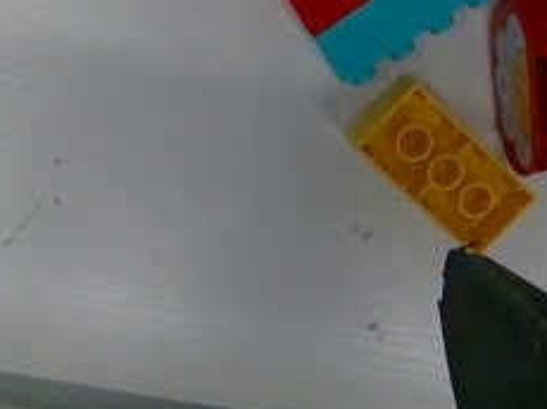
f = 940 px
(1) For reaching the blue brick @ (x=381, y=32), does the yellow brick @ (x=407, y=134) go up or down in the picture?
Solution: up
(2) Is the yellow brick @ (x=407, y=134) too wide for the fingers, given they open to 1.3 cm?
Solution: yes
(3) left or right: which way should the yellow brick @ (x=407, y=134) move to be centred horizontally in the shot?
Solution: left
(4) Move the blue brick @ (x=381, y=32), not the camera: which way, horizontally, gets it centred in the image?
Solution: left
